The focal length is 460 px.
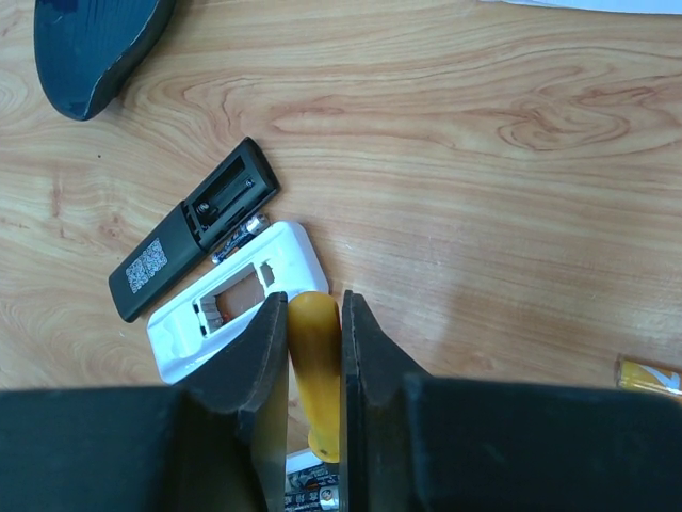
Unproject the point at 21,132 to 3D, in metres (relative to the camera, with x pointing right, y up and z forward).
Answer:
(-0.306, 0.118, 0.416)

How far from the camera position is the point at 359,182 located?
9.07 inches

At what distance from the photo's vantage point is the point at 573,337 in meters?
0.18

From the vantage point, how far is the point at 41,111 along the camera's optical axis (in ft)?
1.30

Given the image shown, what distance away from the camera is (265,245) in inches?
9.15

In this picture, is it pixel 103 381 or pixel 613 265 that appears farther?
pixel 103 381

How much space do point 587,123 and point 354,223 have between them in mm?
108

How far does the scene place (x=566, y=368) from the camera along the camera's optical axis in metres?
0.18

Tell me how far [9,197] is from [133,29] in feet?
0.79

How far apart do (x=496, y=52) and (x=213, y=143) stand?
0.557 ft

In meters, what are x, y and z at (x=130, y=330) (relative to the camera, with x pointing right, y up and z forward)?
(-0.152, -0.053, 0.321)

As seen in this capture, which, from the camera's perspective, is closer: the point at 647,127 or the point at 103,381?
the point at 647,127

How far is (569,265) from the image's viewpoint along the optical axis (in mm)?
183

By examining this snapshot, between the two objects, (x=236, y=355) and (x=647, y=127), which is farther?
(x=647, y=127)

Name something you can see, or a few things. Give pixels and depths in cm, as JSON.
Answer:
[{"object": "orange screwdriver", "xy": [317, 373], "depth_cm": 13.2}]

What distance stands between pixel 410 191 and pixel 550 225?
6.2 centimetres

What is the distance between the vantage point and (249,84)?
10.61 inches

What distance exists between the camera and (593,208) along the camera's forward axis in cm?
18.0
